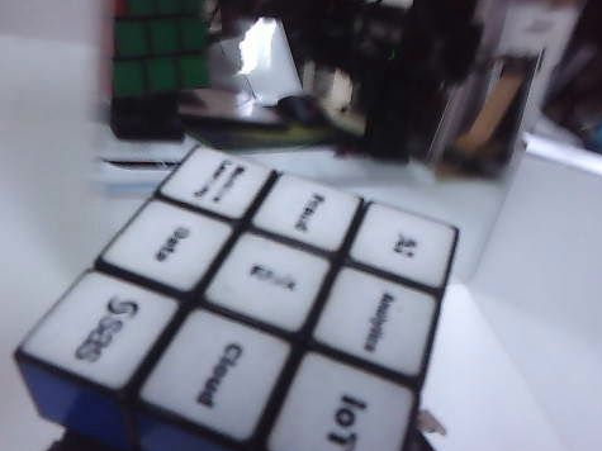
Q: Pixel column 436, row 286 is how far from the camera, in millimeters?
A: Estimated at 101 mm.
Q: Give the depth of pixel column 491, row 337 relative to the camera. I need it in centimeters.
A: 29.0 cm.
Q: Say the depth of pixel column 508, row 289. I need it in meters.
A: That's 0.325 m.
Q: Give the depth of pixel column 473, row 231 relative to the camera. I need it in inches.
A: 14.4 in, roughly.
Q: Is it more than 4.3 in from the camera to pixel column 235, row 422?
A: no
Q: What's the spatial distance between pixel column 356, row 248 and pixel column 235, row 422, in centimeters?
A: About 4.1 cm.
